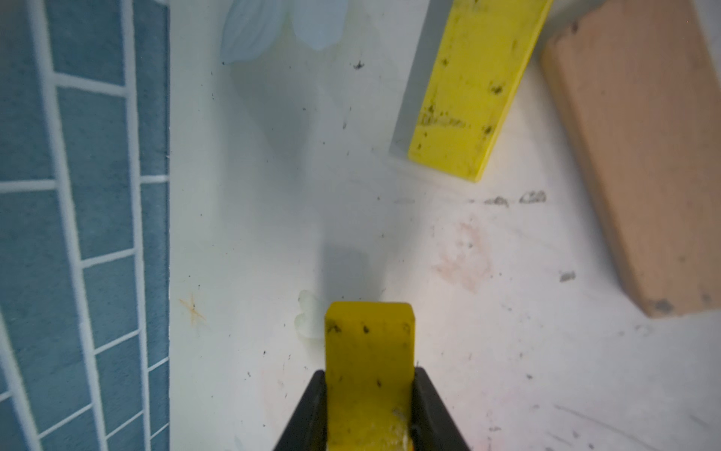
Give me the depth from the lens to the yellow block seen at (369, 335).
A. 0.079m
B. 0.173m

A

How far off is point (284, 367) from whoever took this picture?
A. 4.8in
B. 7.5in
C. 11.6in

B

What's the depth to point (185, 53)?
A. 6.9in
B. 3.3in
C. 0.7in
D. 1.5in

A

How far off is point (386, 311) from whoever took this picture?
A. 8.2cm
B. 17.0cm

A

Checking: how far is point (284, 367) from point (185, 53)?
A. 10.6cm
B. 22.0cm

B

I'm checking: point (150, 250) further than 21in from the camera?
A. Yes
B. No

B

